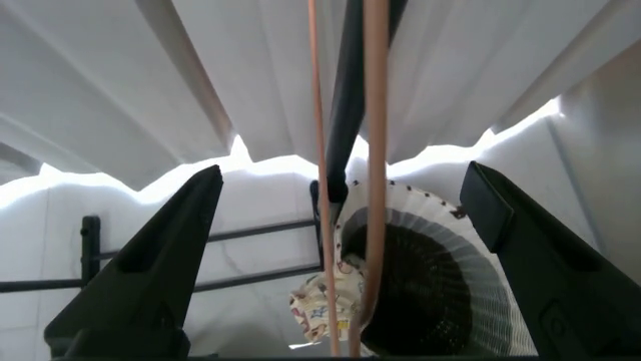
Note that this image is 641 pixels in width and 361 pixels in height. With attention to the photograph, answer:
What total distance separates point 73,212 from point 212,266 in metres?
0.495

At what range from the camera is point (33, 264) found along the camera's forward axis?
39.61 inches

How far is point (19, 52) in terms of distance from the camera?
1.647 ft

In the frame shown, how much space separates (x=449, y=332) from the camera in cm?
87.6

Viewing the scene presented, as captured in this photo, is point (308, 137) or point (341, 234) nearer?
point (341, 234)

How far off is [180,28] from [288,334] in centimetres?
85.5

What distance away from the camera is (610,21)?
67.7cm

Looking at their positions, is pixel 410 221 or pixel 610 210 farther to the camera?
pixel 610 210

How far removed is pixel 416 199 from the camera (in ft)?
2.124

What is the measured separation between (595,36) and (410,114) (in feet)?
1.415

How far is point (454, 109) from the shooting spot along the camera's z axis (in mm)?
842

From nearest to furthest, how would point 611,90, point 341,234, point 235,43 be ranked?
point 235,43 < point 341,234 < point 611,90

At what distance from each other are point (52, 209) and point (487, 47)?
131.7 cm

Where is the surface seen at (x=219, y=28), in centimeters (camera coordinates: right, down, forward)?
(-15.7, -24.1, 52.2)

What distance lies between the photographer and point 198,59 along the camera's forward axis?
0.610 m

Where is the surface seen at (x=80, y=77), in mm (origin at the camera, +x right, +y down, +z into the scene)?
(-425, -180, 577)

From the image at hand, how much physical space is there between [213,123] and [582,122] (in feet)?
3.834

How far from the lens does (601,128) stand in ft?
3.298

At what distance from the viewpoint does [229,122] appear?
87.3cm

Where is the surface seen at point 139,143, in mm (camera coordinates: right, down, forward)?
(-454, -88, 827)

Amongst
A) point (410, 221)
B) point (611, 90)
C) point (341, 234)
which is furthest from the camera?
point (611, 90)

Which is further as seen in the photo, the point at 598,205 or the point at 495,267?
the point at 598,205

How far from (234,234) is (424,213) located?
60.7 cm
